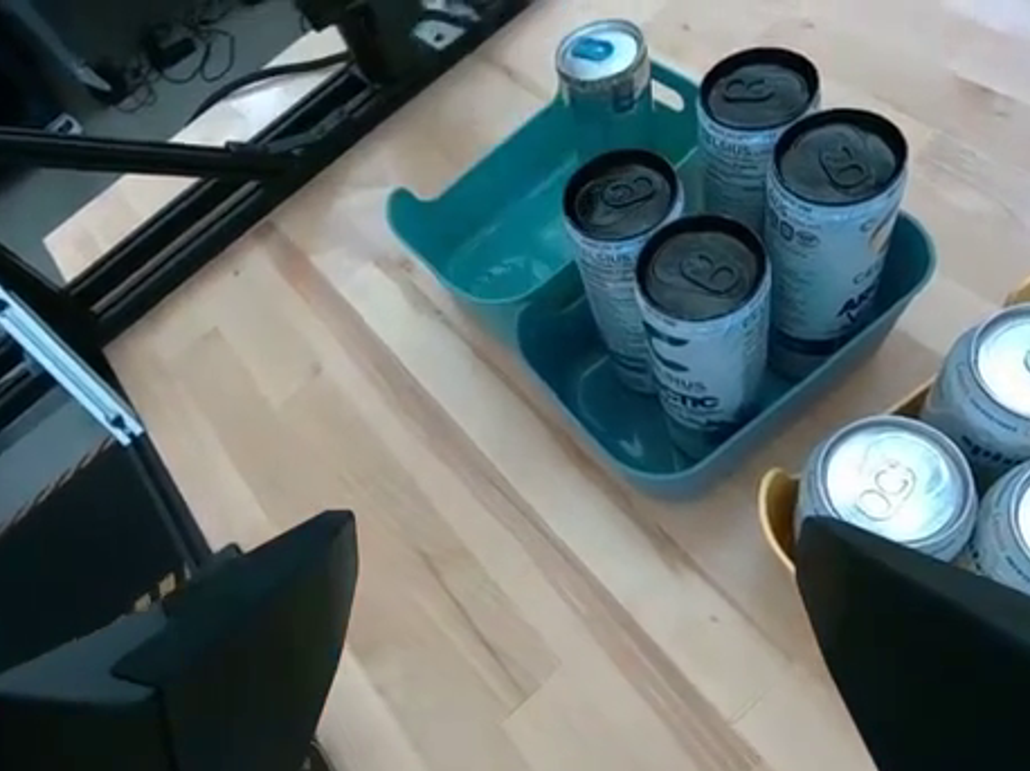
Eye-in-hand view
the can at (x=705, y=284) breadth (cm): 5
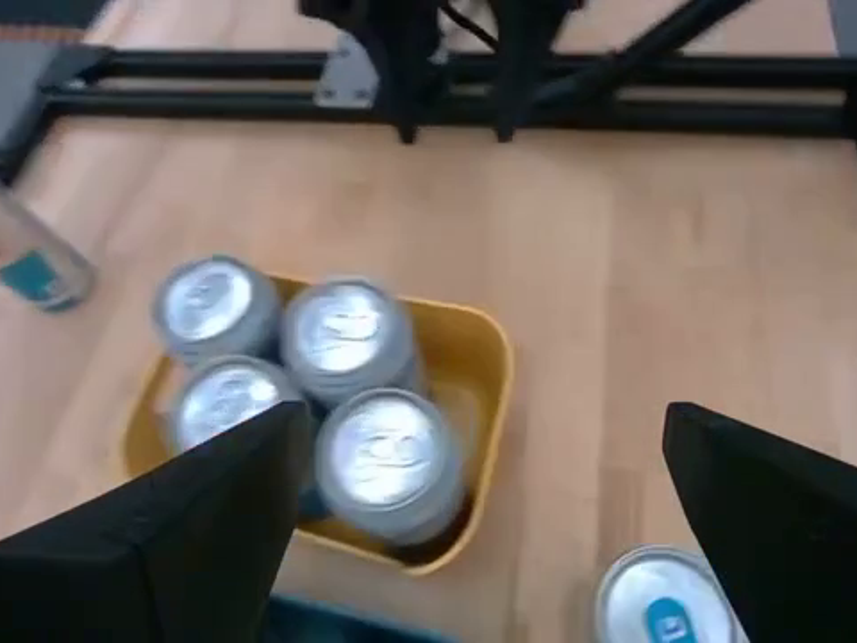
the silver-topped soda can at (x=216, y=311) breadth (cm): 6
